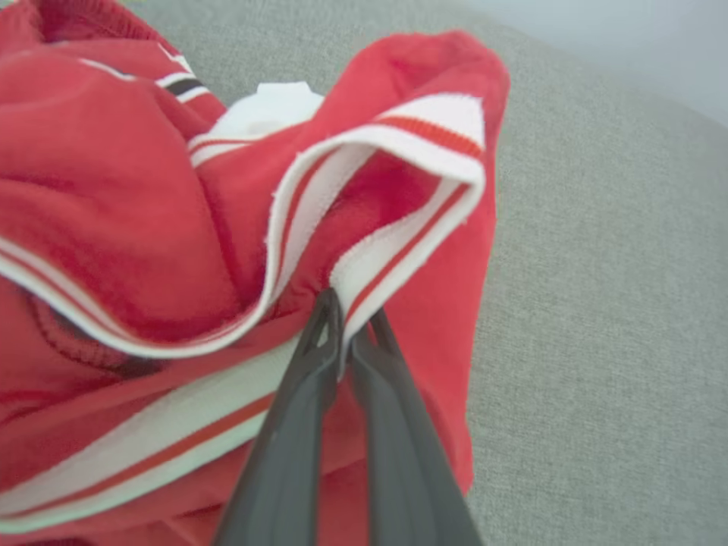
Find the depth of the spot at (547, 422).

about 7.1 inches

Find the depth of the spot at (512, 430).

about 6.8 inches

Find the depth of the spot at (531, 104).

about 10.3 inches

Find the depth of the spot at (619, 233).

about 9.1 inches

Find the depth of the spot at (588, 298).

about 8.2 inches

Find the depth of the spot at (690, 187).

about 10.7 inches

